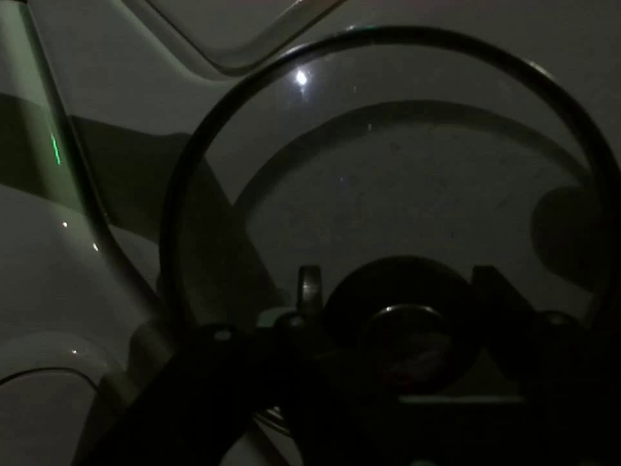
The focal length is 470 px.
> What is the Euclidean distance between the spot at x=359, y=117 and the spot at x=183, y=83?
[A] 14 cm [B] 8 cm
B
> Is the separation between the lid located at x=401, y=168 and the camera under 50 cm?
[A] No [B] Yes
B
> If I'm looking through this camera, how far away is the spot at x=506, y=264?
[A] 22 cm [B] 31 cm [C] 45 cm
A
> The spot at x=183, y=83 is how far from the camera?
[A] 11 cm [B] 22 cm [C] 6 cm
B
